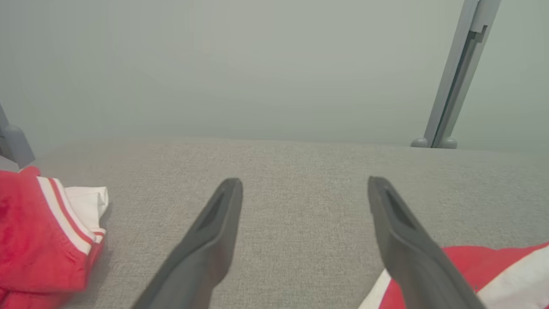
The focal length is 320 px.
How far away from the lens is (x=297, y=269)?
10.10 inches

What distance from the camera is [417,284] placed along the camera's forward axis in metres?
0.067

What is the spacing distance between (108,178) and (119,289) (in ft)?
0.550

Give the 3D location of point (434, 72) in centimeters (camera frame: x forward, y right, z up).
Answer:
(65.9, 35.0, 18.0)

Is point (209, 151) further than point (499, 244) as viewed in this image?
Yes

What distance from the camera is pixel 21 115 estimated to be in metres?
0.770

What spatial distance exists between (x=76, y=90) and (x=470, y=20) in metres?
0.845

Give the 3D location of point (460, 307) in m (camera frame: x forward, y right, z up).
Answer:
(0.058, 0.037, -0.031)

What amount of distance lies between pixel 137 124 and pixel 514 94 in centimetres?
87.6

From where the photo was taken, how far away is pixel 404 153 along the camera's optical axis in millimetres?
431

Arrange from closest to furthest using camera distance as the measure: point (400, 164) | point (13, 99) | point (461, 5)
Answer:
point (400, 164)
point (461, 5)
point (13, 99)

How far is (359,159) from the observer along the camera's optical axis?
415 millimetres

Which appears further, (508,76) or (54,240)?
(508,76)

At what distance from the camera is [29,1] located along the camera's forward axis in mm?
636

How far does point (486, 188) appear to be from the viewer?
0.352m

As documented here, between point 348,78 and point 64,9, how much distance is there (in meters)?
0.573

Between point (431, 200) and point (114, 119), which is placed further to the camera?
point (114, 119)

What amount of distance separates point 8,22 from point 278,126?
22.53 inches

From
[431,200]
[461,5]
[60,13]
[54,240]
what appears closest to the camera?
[54,240]

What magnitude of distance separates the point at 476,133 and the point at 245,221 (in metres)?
0.692

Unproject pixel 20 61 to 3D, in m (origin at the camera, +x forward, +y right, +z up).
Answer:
(0.701, -0.526, 0.192)

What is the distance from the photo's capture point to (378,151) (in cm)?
43.4

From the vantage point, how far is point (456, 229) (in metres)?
0.290
